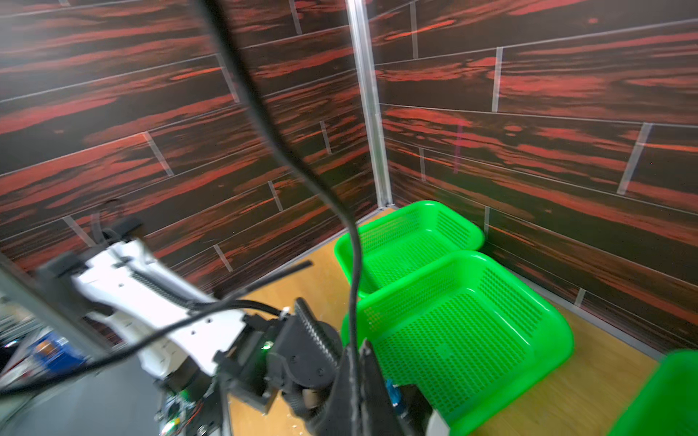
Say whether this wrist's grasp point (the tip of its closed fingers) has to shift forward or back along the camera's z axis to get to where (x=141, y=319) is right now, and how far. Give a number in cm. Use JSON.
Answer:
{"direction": "forward", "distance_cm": 20.9}

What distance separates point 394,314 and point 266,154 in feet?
1.901

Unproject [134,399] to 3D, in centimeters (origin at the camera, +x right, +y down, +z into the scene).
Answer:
(-52.8, 41.1, 58.6)

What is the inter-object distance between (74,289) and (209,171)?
448 mm

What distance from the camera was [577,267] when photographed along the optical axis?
515mm

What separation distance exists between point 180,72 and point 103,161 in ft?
0.886

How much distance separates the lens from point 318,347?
24.6 cm

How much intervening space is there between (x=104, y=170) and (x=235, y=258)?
39.7 cm

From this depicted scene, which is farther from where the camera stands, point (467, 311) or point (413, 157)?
point (413, 157)

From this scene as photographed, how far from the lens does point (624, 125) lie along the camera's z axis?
1.213ft

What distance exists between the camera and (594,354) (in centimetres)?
46.6

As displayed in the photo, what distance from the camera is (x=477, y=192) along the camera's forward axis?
656mm

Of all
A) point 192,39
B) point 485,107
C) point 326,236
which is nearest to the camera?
point 485,107

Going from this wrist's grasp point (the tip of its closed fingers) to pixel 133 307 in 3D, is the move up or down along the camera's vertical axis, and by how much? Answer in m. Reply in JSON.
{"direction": "down", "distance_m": 0.054}

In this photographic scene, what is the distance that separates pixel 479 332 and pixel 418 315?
0.132 m

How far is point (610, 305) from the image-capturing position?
49.2 cm

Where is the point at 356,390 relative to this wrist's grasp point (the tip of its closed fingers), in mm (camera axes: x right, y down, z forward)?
(0, -3, -24)

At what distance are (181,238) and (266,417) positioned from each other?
51.8 centimetres

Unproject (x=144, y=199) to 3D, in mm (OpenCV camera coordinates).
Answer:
(-556, -40, 647)

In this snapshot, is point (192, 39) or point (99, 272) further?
point (192, 39)

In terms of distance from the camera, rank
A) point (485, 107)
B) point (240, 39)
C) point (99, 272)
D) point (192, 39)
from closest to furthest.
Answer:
point (99, 272) → point (485, 107) → point (192, 39) → point (240, 39)

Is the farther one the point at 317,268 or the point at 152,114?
the point at 317,268

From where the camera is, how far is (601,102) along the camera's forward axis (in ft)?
1.244

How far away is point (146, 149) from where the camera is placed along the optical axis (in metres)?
0.612

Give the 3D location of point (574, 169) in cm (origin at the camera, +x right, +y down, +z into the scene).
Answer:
(40.6, -7.9, 44.7)

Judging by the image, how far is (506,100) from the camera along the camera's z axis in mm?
498

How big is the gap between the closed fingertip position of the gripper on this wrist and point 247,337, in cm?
25.4
